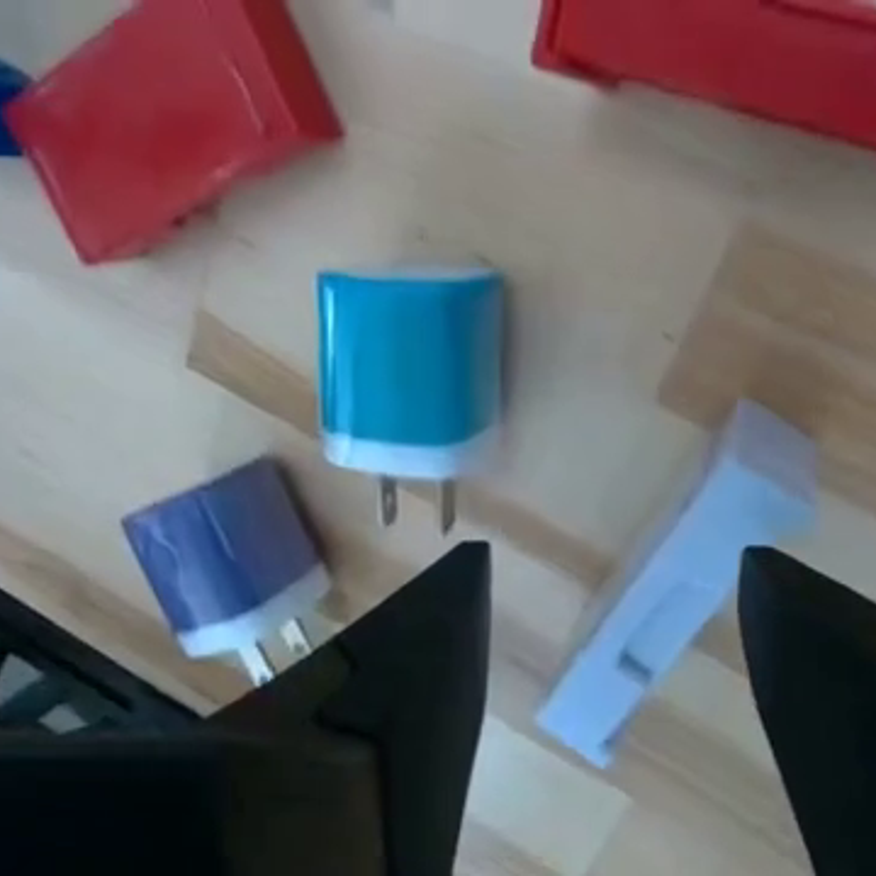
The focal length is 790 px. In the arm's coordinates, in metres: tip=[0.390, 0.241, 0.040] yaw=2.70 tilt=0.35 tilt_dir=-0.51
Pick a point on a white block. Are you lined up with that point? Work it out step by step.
White block: at (677, 585)
Spot straight below the gripper: (653, 517)
Error right in the picture ≈ 0.005 m
Error up in the picture ≈ -0.008 m
Picture right, in the arm's axes = (cos(yaw), sin(yaw)) = (cos(2.70), sin(2.70)) = (-0.904, 0.427)
Picture up, in the arm's axes = (-sin(yaw), cos(yaw)) = (-0.427, -0.904)
Move = error right × picture right + error up × picture up = 0.005 × (-0.904, 0.427) + (-0.008) × (-0.427, -0.904) = (-0.001, 0.009) m
New position = tip + move = (0.390, 0.241) + (-0.001, 0.009) = (0.389, 0.250) m
Length of the move = √((-0.001)² + 0.009²) = 0.009 m
Lined up (within 0.02 m)? 0.009 < 0.02, so yes
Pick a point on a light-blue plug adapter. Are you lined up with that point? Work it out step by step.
Light-blue plug adapter: at (402, 368)
Spot straight below the gripper: (653, 517)
Error right in the picture ≈ -0.043 m
Error up in the picture ≈ 0.022 m
Picture right, in the arm's axes = (cos(yaw), sin(yaw)) = (cos(2.70), sin(2.70)) = (-0.904, 0.427)
Picture up, in the arm's axes = (-sin(yaw), cos(yaw)) = (-0.427, -0.904)
Move = error right × picture right + error up × picture up = -0.043 × (-0.904, 0.427) + 0.022 × (-0.427, -0.904) = (0.029, -0.038) m
New position = tip + move = (0.390, 0.241) + (0.029, -0.038) = (0.419, 0.203) m
Length of the move = √(0.029² + (-0.038)²) = 0.048 m
Lined up (within 0.02 m)? 0.048 ≥ 0.02, so no
